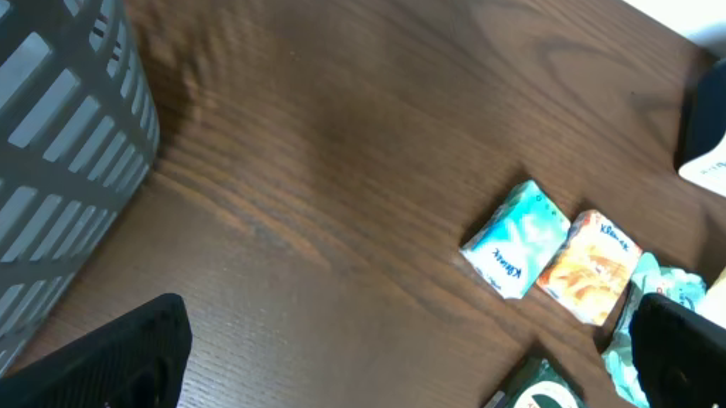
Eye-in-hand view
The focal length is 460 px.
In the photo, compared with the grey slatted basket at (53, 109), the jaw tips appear lower.
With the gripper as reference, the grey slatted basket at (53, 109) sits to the left.
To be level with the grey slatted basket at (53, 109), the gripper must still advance 7.7 cm.
